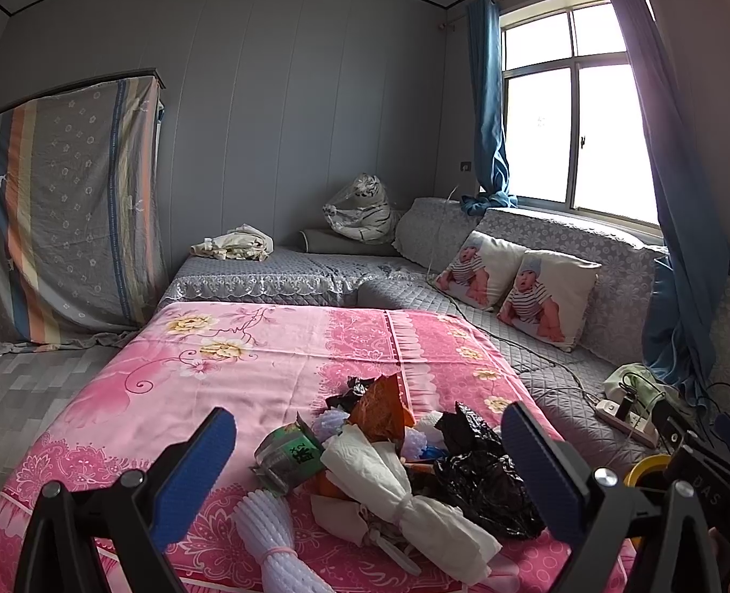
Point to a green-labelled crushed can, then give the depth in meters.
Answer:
(289, 455), 0.274 meters

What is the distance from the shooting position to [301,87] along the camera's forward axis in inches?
83.97

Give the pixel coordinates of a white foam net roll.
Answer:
(286, 568)

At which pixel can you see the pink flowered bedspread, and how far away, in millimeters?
[238, 375], 469 millimeters

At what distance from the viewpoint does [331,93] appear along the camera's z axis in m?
2.229

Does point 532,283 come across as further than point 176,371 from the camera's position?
Yes

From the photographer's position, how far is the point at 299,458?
274mm

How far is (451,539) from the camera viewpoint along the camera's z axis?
0.626 ft

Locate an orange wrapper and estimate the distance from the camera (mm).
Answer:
(381, 409), 298 mm

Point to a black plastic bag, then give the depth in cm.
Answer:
[484, 477], 24.0 cm

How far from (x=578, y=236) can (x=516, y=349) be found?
70.2 cm

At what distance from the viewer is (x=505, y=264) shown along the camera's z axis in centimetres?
143.3

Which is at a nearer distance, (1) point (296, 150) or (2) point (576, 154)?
(2) point (576, 154)

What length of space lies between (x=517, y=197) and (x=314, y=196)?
1.497m

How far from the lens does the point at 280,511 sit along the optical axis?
226 millimetres

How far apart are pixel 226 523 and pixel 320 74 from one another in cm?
273.9

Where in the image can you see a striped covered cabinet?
(66, 208)

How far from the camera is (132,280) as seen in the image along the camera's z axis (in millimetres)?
1622

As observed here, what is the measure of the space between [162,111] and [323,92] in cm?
120.9

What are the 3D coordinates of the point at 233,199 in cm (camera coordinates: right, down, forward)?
(-95.7, -71.6, 221.8)

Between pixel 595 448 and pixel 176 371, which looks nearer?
pixel 176 371

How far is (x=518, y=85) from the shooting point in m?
1.925

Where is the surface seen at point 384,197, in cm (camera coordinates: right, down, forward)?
(14.3, -74.8, 242.7)
